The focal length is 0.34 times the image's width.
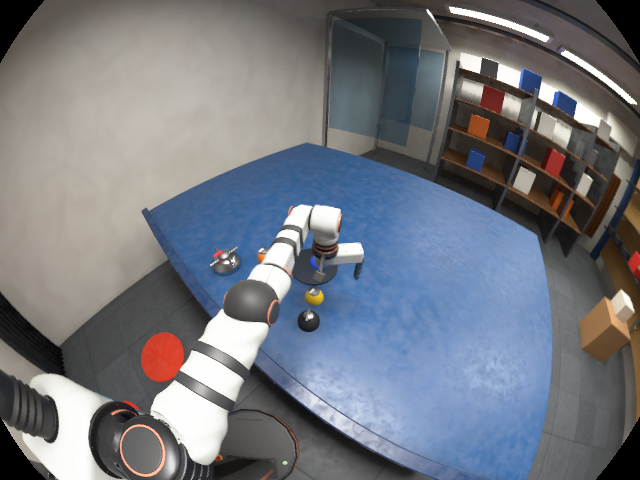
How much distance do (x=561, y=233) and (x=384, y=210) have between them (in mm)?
4643

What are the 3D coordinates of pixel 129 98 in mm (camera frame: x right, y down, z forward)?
(-1534, -1139, 1028)

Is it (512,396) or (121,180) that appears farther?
(121,180)

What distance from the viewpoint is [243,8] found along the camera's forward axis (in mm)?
1228

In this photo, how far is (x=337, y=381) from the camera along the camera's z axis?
0.56 meters

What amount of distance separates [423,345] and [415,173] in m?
4.01

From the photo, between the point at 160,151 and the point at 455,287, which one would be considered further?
the point at 160,151

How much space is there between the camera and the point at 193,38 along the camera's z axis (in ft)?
3.70

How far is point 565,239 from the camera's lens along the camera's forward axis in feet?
7.52

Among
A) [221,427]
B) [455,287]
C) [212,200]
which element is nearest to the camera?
[221,427]

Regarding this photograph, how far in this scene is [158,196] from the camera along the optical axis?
5.537ft

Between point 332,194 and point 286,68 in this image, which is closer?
point 332,194

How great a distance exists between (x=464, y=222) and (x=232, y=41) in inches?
101.46

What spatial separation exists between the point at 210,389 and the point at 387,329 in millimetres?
632

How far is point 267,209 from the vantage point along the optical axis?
121.1 centimetres

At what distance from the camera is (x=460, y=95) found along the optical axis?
9.911 feet

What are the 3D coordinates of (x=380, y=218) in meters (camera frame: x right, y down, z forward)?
(0.333, -0.118, 1.177)

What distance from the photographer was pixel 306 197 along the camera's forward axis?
51.90 inches

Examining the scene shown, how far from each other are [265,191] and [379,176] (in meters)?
0.86

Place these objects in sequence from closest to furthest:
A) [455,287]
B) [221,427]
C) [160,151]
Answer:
1. [221,427]
2. [455,287]
3. [160,151]

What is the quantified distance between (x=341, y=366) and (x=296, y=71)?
3.03 metres

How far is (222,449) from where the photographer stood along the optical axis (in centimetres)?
70.6

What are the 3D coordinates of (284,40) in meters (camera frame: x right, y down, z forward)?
(-0.418, -2.350, 1.818)
